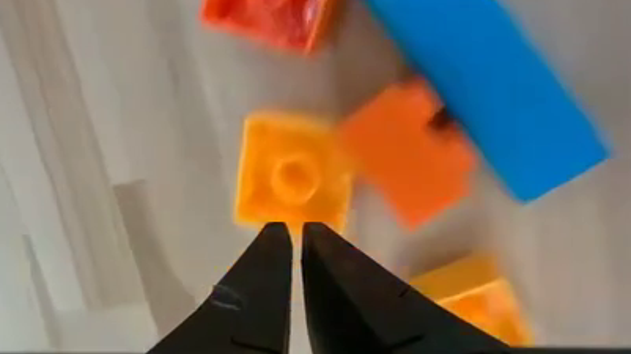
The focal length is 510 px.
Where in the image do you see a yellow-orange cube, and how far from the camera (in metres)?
(291, 178), 0.144 metres

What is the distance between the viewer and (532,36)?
0.144 meters

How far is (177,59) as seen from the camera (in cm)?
16.2

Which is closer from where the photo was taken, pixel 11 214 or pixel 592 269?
pixel 592 269

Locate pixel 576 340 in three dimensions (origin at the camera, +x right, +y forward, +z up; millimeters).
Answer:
(79, 167, -50)

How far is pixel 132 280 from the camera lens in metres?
0.191

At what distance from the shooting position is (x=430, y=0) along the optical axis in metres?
0.130

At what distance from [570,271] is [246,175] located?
0.100 meters

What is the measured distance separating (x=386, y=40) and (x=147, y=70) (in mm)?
78

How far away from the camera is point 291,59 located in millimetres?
156

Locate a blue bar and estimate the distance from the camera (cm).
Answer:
[482,60], 13.2 cm

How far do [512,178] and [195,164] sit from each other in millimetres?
97

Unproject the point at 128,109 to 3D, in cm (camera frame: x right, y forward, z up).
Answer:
(-6.5, 17.0, 2.3)

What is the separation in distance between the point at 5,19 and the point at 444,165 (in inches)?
6.10

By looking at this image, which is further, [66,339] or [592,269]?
[66,339]

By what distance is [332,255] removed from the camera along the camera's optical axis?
0.088 m

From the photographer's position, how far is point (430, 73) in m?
0.135

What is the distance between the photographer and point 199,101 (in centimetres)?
16.5
